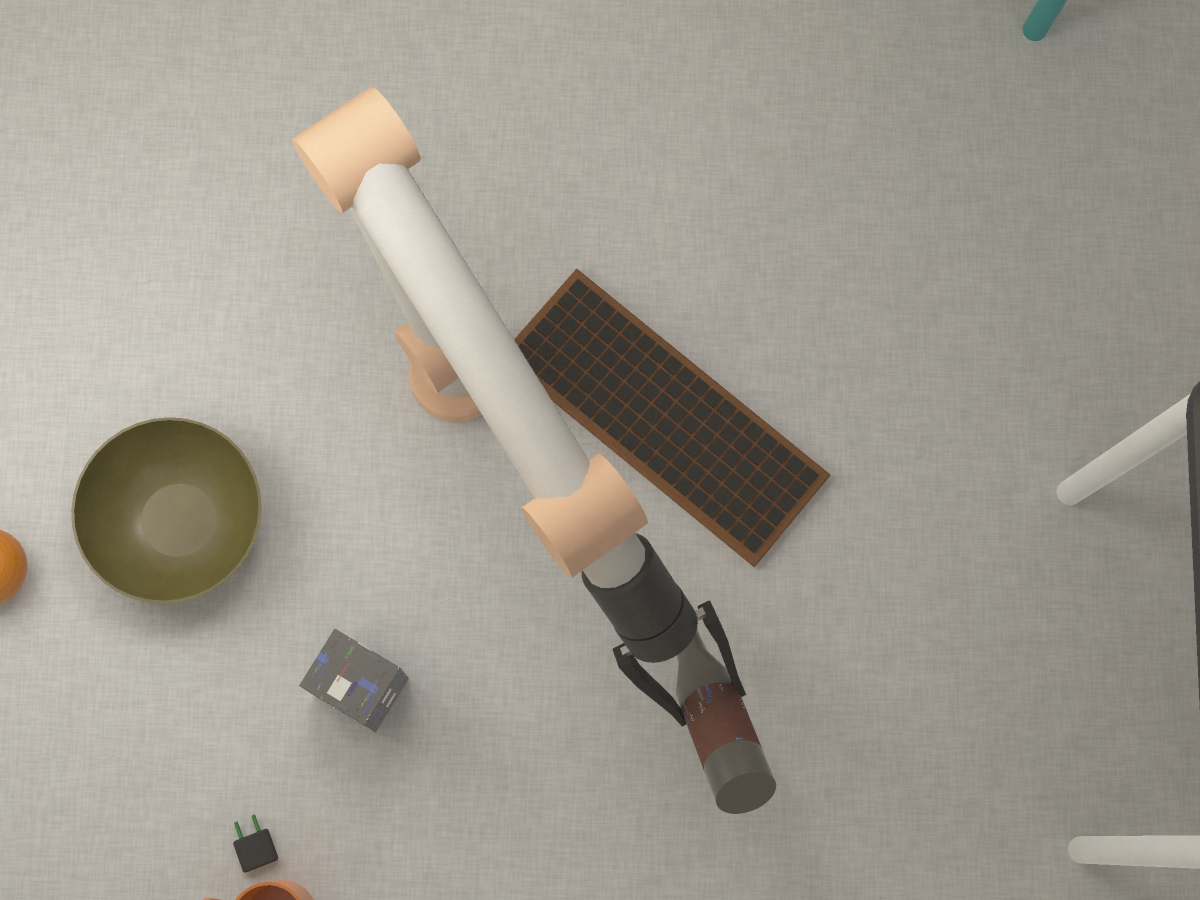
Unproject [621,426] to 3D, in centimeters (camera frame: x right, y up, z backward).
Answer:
(2.3, 2.5, -203.5)

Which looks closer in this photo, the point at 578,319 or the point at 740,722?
the point at 740,722

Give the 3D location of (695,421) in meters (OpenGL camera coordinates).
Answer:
(0.103, 0.031, -2.039)

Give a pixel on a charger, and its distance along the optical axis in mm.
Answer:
(254, 848), 1937 mm

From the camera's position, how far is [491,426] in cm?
164.7

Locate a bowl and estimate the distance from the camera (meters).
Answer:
(166, 510), 2.014 meters

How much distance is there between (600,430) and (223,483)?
0.41 metres

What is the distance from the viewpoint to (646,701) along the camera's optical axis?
199.3 cm

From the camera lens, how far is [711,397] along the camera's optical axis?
6.709ft

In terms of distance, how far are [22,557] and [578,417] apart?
1.965 ft

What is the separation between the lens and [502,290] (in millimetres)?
2079

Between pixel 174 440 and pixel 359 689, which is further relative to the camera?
pixel 174 440

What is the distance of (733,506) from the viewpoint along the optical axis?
2.02 metres

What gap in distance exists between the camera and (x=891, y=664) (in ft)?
6.59

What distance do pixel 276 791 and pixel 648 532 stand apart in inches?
18.72

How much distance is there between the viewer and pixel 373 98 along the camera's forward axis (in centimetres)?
161.6

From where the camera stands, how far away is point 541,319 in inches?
81.09

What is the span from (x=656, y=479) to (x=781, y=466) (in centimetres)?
13.6

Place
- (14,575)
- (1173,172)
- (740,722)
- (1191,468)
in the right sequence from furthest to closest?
(1173,172) → (14,575) → (740,722) → (1191,468)
